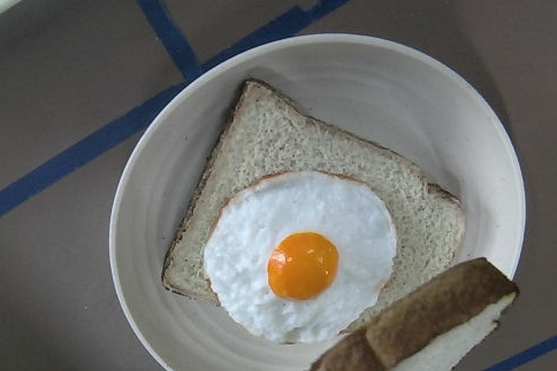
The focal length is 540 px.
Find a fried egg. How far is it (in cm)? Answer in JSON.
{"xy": [299, 250], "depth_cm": 24.5}
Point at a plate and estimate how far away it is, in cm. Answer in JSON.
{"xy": [371, 86], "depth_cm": 23.5}
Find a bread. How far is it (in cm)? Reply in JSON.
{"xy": [381, 368], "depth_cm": 14.0}
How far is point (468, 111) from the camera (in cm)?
23.5
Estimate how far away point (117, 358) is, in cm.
30.2
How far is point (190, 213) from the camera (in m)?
0.246
